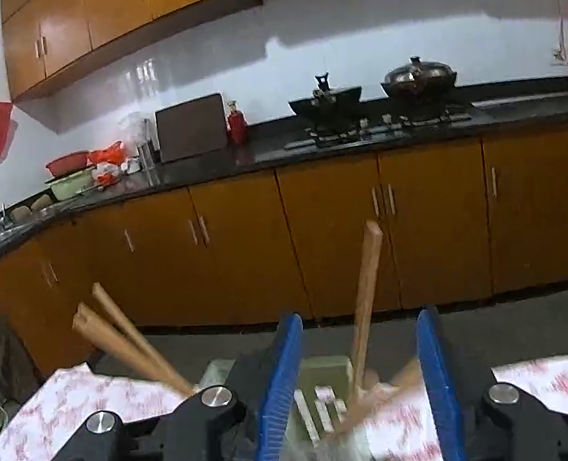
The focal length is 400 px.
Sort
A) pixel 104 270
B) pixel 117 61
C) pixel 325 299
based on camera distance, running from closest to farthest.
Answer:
1. pixel 325 299
2. pixel 104 270
3. pixel 117 61

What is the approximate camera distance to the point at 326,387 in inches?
13.20

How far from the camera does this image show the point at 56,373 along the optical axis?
2.184 feet

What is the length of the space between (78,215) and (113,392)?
1.526 metres

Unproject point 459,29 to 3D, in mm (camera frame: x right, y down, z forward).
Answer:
(800, -968, 1587)

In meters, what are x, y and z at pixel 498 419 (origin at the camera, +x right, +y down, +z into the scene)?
(0.042, 0.039, 0.066)

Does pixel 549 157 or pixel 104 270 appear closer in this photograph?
pixel 549 157

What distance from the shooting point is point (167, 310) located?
1926 mm

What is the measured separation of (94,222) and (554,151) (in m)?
2.054

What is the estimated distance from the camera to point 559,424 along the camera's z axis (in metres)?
0.059

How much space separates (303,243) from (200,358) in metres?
0.721

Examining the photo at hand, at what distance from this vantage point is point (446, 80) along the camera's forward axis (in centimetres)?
139.1

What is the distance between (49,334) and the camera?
161.9 cm

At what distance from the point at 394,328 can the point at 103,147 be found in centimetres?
204.4

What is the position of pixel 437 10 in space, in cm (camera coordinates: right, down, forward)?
(68.7, -105.8, 158.4)

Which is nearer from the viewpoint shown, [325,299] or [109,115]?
[325,299]

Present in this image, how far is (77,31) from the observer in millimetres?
1722

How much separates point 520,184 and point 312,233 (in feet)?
2.677

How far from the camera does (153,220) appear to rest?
5.657ft

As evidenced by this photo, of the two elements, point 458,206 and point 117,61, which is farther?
point 117,61

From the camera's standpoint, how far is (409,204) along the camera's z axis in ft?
4.615

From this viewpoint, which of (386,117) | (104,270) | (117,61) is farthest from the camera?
(117,61)

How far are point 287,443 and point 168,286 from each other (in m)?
1.659
